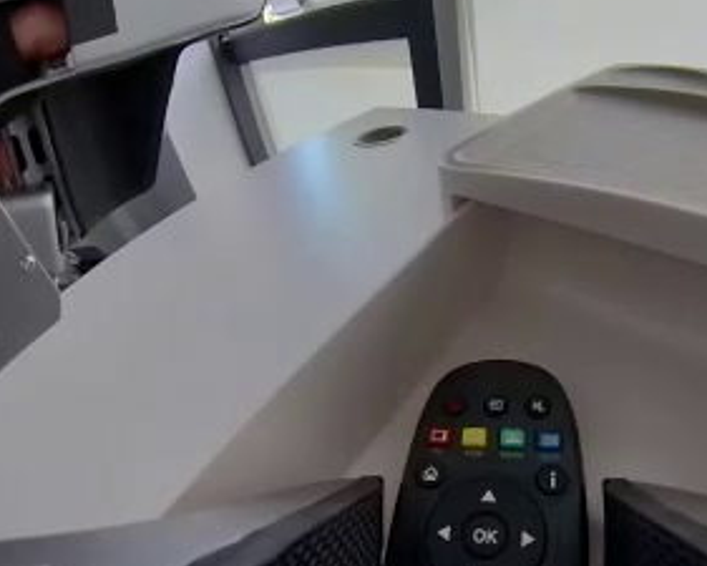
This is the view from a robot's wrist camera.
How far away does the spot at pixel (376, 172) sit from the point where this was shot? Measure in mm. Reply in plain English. The distance from the camera to the spot at pixel (376, 172) is 360 mm.
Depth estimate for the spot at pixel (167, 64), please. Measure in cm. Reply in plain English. In this image, the depth of the spot at pixel (167, 64) is roughly 13.8 cm.
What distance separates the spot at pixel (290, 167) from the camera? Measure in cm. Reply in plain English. The z-distance from the camera to the spot at pixel (290, 167) is 42.7 cm.
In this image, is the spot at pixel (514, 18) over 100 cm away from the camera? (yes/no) no
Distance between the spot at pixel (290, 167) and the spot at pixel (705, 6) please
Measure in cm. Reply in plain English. The 3D distance between the spot at pixel (290, 167) and the spot at pixel (705, 6) comes to 68.2 cm.
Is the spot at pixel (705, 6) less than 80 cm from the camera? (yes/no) yes
